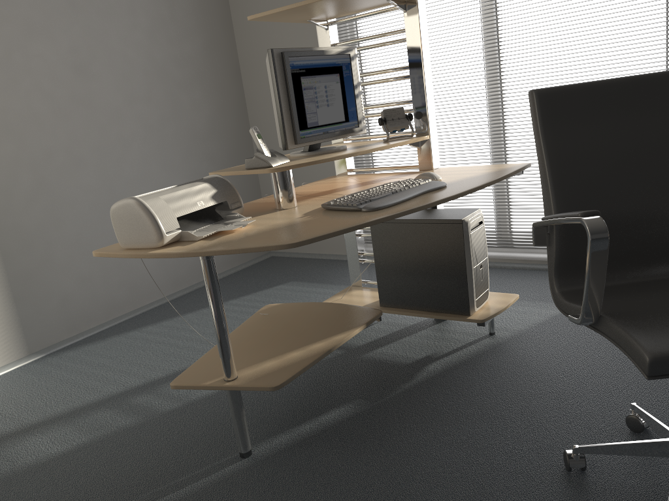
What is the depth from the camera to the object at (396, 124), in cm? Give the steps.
Opposite edges: (378, 123), (413, 115)
True span across the line of sight ≈ 15.7 cm
Span in the image = sqrt((413 - 378)^2 + (123 - 115)^2) = 36 px
Focal length ≈ 580 px
Depth = focal length * true span / span in the image = 580 * 15.7 / 36 = 252.9 cm
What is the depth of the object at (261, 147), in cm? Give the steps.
Opposite edges: (245, 161), (289, 161)
True span across the line of sight ≈ 16.6 cm
Span in the image = 289 - 245 = 44 px
Depth = focal length * true span / span in the image = 580 * 16.6 / 44 = 218.8 cm
